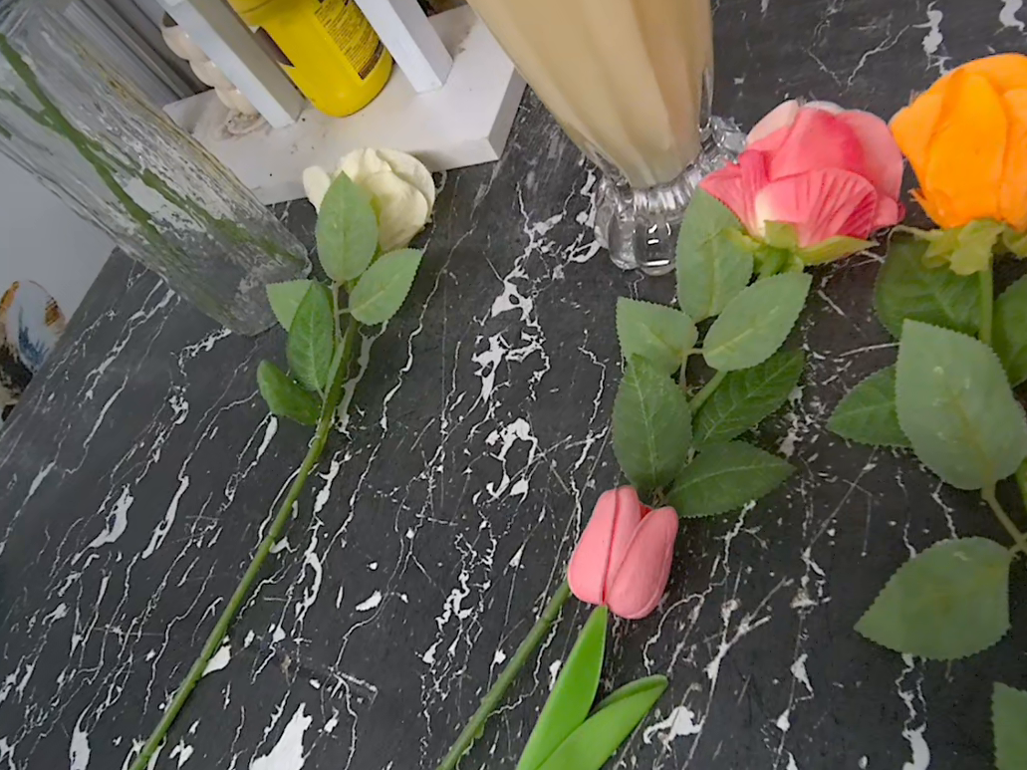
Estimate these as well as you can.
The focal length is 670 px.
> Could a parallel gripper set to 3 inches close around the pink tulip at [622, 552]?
yes
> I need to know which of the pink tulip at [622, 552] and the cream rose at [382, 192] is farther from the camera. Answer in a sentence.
Of the two, the pink tulip at [622, 552] and the cream rose at [382, 192], the farther is the cream rose.
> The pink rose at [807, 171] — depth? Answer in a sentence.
The pink rose at [807, 171] is at a depth of 27.1 centimetres.
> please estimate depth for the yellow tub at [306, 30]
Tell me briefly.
The yellow tub at [306, 30] sits 46.4 centimetres from the camera.
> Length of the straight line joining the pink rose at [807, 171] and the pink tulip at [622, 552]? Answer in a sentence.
The actual distance between the pink rose at [807, 171] and the pink tulip at [622, 552] is close to 16.1 centimetres.
